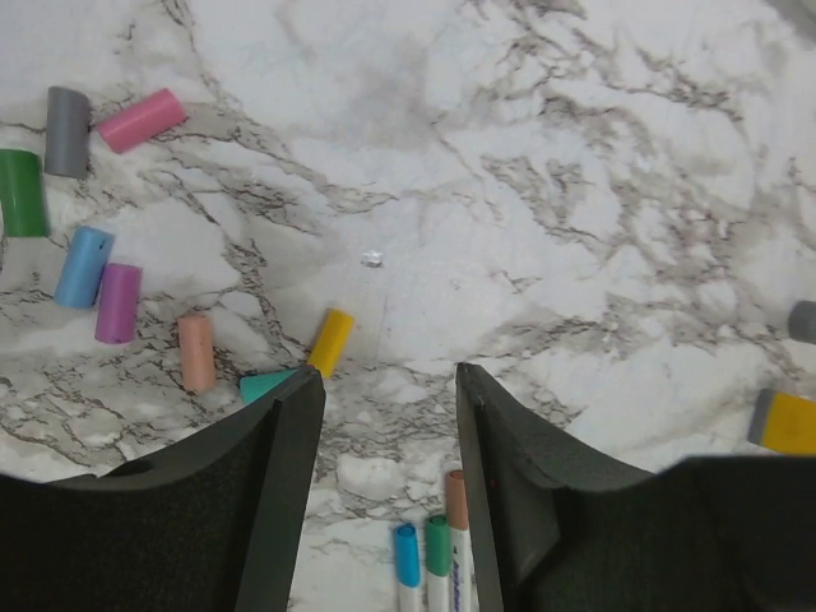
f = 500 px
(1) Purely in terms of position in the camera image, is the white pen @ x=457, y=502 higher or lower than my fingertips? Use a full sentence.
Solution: In the camera image, the white pen @ x=457, y=502 appears lower than the fingertips.
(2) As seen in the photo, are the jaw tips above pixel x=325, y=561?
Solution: Yes.
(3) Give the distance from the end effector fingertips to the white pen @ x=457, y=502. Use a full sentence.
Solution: The distance separating the white pen @ x=457, y=502 from the fingertips is 15.3 centimetres.
